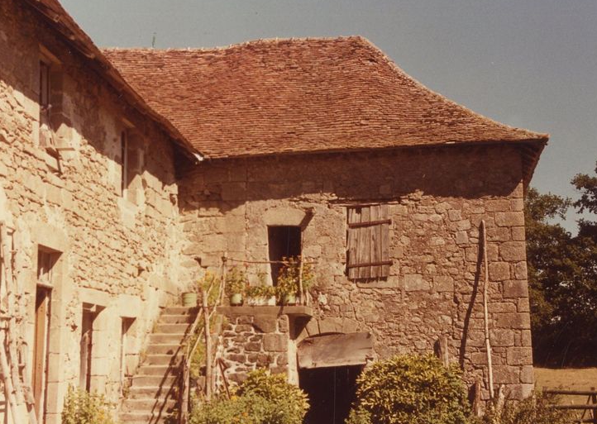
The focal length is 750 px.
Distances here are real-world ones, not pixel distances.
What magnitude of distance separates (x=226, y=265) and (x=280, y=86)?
4281 mm

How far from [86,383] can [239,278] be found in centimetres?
396

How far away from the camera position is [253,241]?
46.5 ft

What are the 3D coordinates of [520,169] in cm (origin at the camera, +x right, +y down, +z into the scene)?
(400, -77, 1342)

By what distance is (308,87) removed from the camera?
15860 millimetres

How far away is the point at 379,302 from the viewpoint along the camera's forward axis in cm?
1358

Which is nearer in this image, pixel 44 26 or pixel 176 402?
pixel 44 26

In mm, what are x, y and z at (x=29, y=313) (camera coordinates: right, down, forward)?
(-3159, 1194, 8755)

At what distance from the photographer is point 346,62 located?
1620 cm

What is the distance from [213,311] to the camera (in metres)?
12.9

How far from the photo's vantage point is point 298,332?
44.9ft

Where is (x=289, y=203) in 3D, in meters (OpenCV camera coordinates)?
(-0.17, -0.16, 14.18)

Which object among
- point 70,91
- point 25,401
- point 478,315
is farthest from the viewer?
point 478,315

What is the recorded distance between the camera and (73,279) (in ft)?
32.6

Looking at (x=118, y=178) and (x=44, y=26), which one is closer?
(x=44, y=26)

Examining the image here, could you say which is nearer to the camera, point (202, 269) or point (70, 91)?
point (70, 91)

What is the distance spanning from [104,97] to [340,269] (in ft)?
17.6

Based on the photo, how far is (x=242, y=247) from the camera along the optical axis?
14.2 metres

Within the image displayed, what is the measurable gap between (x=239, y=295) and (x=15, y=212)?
5.53 meters

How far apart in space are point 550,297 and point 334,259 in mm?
22256

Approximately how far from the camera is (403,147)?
13552 mm

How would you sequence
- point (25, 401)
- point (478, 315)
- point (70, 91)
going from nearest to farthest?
1. point (25, 401)
2. point (70, 91)
3. point (478, 315)

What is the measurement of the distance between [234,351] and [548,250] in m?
25.2
